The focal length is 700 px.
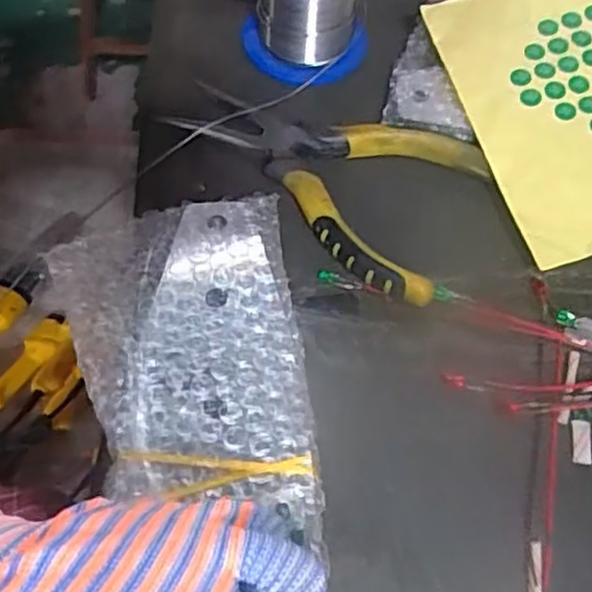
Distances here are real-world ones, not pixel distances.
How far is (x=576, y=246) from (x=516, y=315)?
40 millimetres

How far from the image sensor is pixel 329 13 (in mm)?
330

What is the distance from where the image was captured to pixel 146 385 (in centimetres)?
25.4

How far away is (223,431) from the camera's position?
0.808 ft

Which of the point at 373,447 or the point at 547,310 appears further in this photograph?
the point at 547,310

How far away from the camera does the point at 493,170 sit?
32.3 cm

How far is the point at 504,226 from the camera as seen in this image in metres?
0.32

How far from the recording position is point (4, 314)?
108.5 centimetres

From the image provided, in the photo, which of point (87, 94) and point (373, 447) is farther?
point (87, 94)

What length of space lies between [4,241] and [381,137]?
3.397 feet

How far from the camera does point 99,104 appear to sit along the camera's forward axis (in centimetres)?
142.4

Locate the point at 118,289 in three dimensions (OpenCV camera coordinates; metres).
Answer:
(-0.071, -0.003, 0.278)

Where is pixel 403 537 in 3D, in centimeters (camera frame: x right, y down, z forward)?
(3.9, 8.6, 25.7)

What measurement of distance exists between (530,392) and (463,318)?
1.57 inches

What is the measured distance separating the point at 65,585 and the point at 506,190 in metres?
0.25

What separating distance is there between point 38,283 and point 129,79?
0.52 m

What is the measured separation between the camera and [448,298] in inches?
11.76

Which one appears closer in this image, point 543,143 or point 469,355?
point 469,355

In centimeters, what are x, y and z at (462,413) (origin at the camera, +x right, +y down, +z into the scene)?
(6.5, 4.6, 27.6)

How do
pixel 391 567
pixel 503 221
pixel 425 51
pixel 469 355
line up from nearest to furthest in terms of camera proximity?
pixel 391 567, pixel 469 355, pixel 503 221, pixel 425 51

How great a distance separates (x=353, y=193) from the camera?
1.092ft

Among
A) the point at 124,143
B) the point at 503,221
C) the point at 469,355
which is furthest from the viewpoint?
the point at 124,143

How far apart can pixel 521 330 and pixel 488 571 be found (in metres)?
0.10
